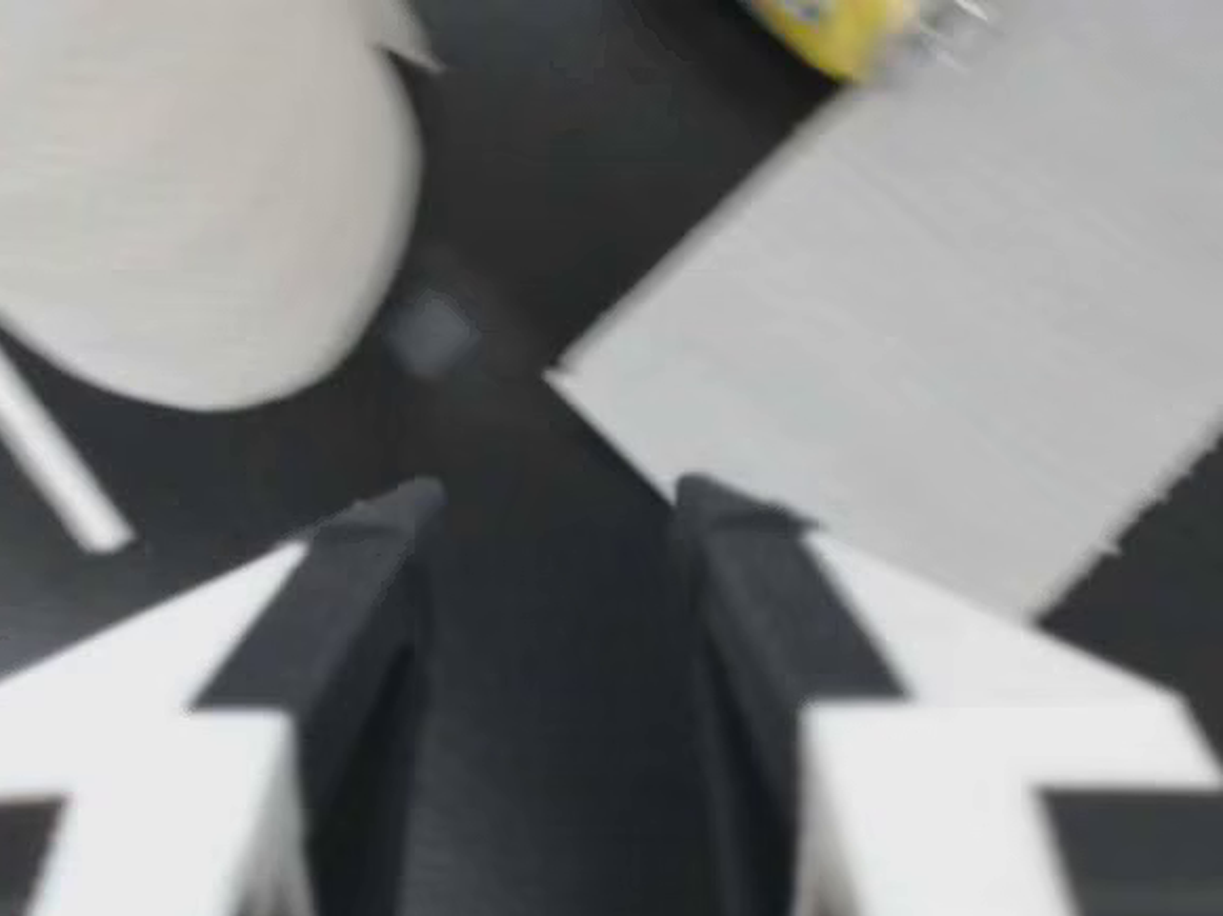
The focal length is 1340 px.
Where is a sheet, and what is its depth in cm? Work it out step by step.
Pixel: (950, 359)
Edge pixels: (818, 118), (1165, 485)
Size in pixels = sqrt((1165 - 818)^2 + (485 - 118)^2) = 505 px
Real size ≈ 13.9 cm
Distance from the camera = focal length * real size / size in pixels = 1340 * 13.9 / 505 = 36.9 cm
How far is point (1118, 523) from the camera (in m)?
0.344
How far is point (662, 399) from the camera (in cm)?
36.7
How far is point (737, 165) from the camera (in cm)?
38.7
